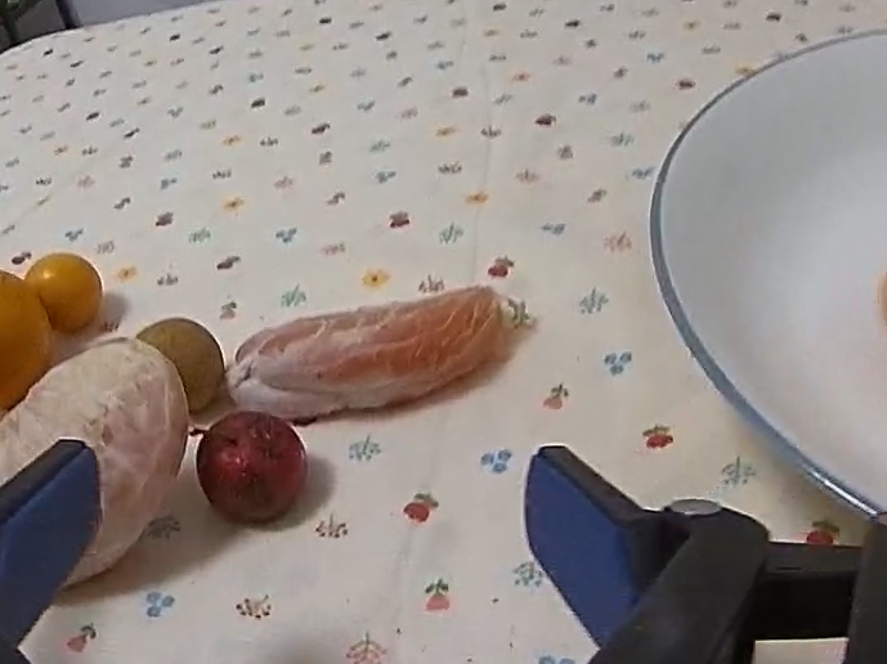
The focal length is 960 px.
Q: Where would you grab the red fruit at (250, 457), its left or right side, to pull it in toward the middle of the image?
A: right
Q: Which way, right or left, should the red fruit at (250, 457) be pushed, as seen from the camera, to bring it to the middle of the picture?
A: right
